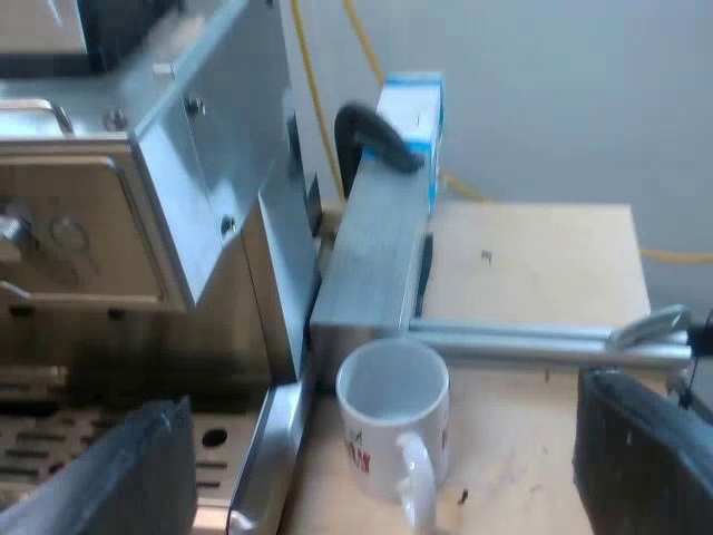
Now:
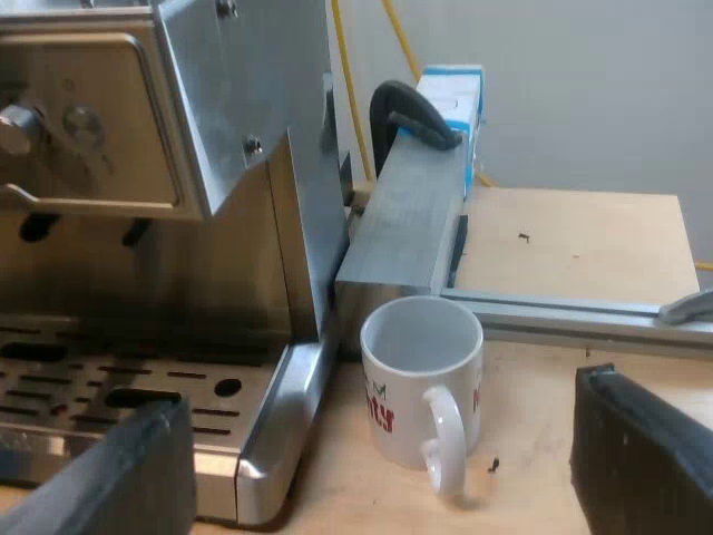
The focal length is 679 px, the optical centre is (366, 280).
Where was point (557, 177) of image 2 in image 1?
[518, 175]
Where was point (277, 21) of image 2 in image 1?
[245, 100]
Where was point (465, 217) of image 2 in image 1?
[430, 239]
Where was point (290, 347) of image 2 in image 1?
[271, 391]
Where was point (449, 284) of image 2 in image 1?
[417, 312]
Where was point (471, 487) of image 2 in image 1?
[443, 520]
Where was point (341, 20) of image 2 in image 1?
[301, 27]
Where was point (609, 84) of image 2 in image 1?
[566, 84]
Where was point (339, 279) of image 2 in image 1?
[313, 321]
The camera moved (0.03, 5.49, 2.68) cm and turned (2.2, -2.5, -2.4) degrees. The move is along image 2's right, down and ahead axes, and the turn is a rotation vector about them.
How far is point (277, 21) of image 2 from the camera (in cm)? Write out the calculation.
In image 1: (245, 100)
Lens distortion: small
Without the rotation = (245, 100) rotated by (-2.2, 2.5, 2.4) degrees = (283, 125)
Parallax in y = 125 - 21 = 104 px
Pixels from centre = 125 - 280 = -155 px
Depth = (focal length · move down - pixels from centre · move ahead) / parallax = (679 · 5.49 - (-155) · 2.68) / 104 = (3727.71 - (-415.4)) / 104 = 4143.11 / 104 = 39.8 cm
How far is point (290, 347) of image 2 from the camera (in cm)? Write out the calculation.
In image 1: (271, 391)
Lens distortion: small
Without the rotation = (271, 391) rotated by (-2.2, 2.5, 2.4) degrees = (295, 414)
Parallax in y = 414 - 347 = 67 px
Pixels from centre = 414 - 280 = 134 px
Depth = (focal length · move down - pixels from centre · move ahead) / parallax = (679 · 5.49 - 134 · 2.68) / 67 = (3727.71 - 359.12) / 67 = 3368.59 / 67 = 50.3 cm
